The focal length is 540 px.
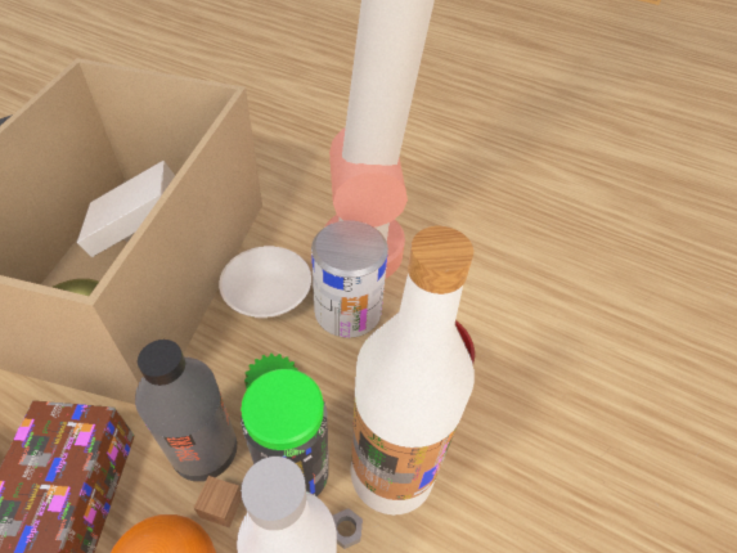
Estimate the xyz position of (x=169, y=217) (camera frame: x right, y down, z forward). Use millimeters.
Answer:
(-175, -51, 475)

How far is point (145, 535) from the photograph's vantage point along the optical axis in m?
0.384

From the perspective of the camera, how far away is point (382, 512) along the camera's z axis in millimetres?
469

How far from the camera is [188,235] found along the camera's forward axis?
1.700 ft

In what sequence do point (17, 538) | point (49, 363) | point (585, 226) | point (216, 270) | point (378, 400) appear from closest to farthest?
1. point (378, 400)
2. point (17, 538)
3. point (49, 363)
4. point (216, 270)
5. point (585, 226)

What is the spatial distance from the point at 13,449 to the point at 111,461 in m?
0.074

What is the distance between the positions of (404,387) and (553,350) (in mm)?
324

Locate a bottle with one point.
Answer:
(286,533)

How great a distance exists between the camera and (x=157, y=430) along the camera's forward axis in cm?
39.7

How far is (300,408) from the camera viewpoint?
0.379 meters

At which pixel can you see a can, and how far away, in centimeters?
[349, 277], 50.1 centimeters

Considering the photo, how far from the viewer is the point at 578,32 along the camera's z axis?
104.6 centimetres

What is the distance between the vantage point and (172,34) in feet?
3.226

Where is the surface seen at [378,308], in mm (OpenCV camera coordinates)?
(11, 33, 570)

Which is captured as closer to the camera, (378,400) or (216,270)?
(378,400)

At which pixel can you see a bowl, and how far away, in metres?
[265, 282], 0.623 metres

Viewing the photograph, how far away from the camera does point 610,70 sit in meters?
0.963

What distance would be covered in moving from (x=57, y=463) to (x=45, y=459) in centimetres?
1.1

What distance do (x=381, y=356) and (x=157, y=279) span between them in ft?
0.826
